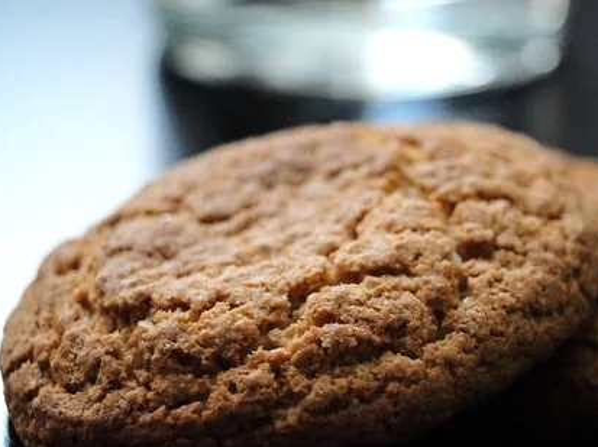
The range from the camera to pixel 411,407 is 0.22 m.
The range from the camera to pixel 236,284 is 0.23 m.
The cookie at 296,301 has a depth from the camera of 0.23 m.
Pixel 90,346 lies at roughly 0.23 m from the camera.
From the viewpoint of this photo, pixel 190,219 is 0.25 m away.
